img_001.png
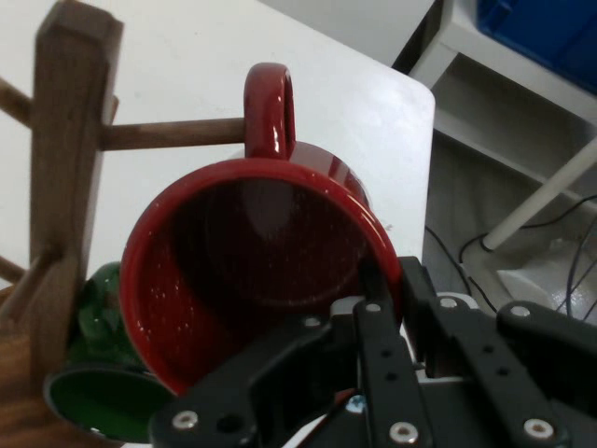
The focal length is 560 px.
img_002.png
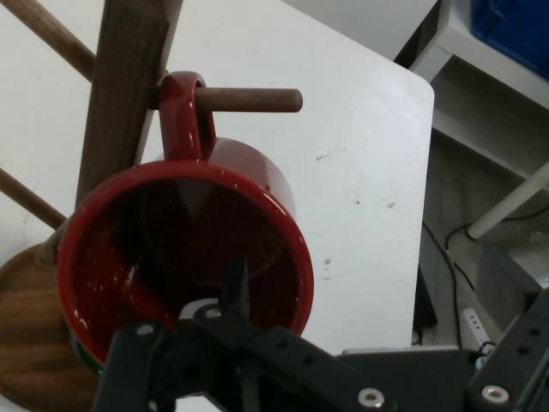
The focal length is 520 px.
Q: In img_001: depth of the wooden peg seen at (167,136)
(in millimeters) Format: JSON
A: {"answer_mm": 210}
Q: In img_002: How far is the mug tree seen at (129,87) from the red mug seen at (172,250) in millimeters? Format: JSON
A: {"answer_mm": 84}
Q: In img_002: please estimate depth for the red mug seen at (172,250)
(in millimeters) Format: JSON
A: {"answer_mm": 248}
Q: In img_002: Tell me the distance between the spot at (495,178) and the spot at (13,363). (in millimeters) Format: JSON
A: {"answer_mm": 1560}
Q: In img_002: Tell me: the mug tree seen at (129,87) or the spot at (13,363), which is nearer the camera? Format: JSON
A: {"answer": "mug tree seen at (129,87)"}
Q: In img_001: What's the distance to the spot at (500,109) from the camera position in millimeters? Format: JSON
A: {"answer_mm": 1464}
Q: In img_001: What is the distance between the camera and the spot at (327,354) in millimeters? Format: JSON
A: {"answer_mm": 139}
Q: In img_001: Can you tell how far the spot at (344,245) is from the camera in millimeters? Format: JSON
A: {"answer_mm": 233}
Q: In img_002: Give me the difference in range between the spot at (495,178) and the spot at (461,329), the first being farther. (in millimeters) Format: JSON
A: {"answer_mm": 390}
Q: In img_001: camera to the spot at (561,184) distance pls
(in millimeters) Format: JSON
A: {"answer_mm": 1259}
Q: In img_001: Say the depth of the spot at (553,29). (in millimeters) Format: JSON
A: {"answer_mm": 1107}
